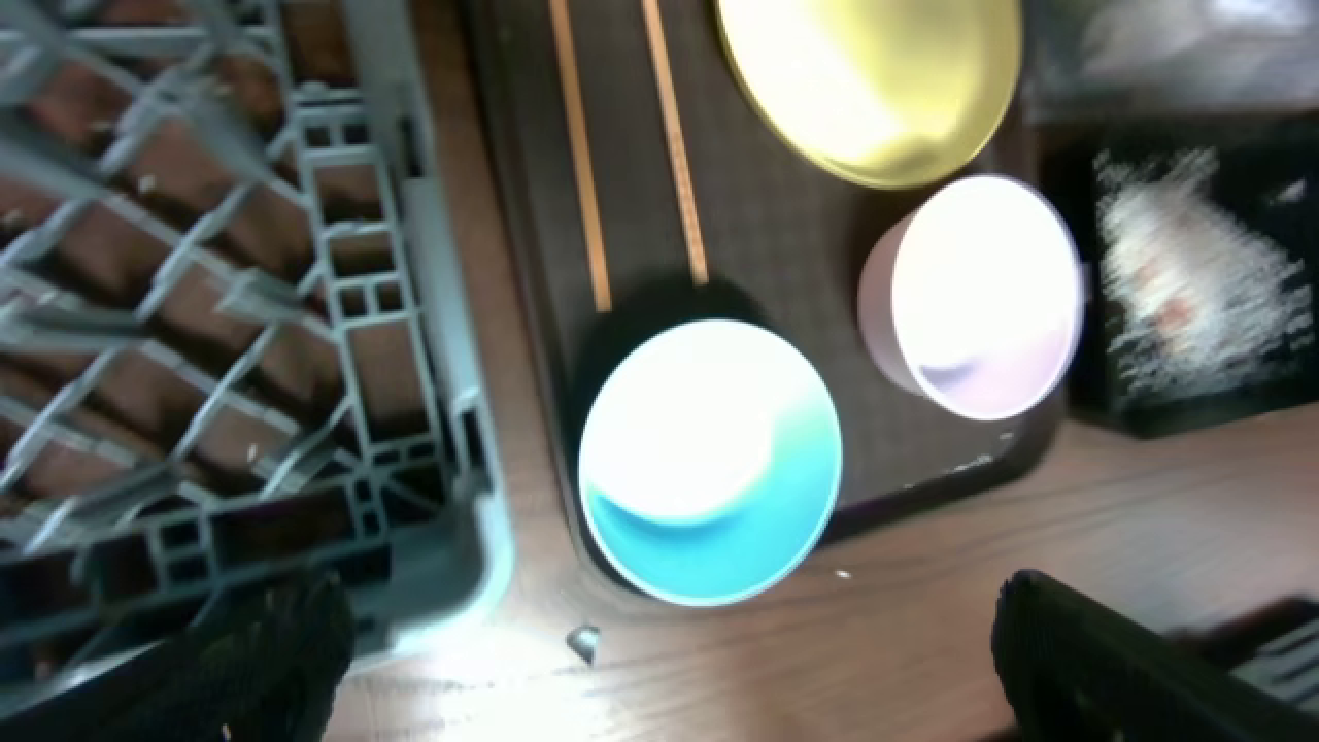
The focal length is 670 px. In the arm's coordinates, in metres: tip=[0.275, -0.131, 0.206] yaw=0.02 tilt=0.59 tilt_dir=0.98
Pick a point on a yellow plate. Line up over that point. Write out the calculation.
Yellow plate: pixel (876, 79)
Going straight down, the gripper lands at: (488, 453)
Gap right in the picture ≈ 0.199 m
Gap up in the picture ≈ 0.195 m
Picture right, in the arm's axes = (cos(yaw), sin(yaw)) = (cos(0.02), sin(0.02)) = (1.000, 0.020)
Picture up, in the arm's axes = (-sin(yaw), cos(yaw)) = (-0.020, 1.000)
Move = gap right · picture right + gap up · picture up = 0.199 · (1.000, 0.020) + 0.195 · (-0.020, 1.000) = (0.195, 0.199) m
New position = tip + move = (0.275, -0.131) + (0.195, 0.199) = (0.470, 0.068) m
Length of the move = √(0.195² + 0.199²) = 0.279 m
Lined up already (within 0.02 m)? 0.279 ≥ 0.02, so no
